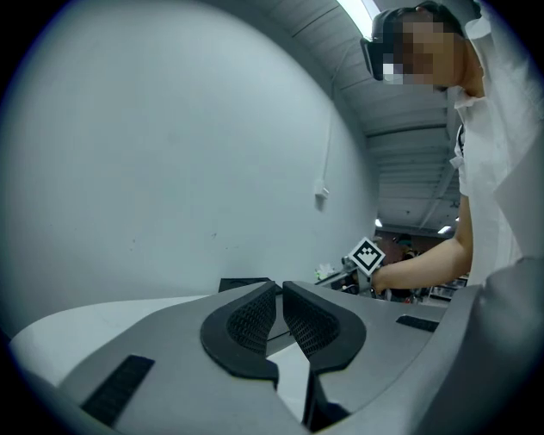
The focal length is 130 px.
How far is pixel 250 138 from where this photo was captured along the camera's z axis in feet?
1.493

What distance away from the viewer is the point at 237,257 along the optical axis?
0.468 meters

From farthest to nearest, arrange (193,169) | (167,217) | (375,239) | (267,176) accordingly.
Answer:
1. (375,239)
2. (267,176)
3. (193,169)
4. (167,217)

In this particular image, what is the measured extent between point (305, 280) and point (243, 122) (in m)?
0.870

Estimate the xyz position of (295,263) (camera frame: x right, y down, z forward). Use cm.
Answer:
(12.6, 24.6, 67.2)

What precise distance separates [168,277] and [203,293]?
13.2 cm

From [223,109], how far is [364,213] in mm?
1710

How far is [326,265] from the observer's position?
1.777ft

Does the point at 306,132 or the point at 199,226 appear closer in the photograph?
the point at 199,226

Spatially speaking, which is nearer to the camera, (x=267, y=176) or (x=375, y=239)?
(x=267, y=176)

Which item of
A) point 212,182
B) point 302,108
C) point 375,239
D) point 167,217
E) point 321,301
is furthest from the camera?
point 375,239

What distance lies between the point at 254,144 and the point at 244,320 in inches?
21.10

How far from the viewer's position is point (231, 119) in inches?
15.85

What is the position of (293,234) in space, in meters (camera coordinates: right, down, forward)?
(0.105, 0.086, 0.642)

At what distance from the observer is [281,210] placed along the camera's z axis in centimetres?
58.1

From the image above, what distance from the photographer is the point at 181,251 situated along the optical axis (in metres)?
0.350

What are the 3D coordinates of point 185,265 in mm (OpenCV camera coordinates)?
(-274, 152, 359)

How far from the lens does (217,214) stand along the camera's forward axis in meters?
0.414

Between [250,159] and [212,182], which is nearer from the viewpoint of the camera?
[212,182]

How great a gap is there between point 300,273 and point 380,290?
1.706ft

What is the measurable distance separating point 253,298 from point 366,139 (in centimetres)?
222.1

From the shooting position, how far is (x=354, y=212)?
3.797 feet

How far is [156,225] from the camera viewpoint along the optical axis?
0.303 m
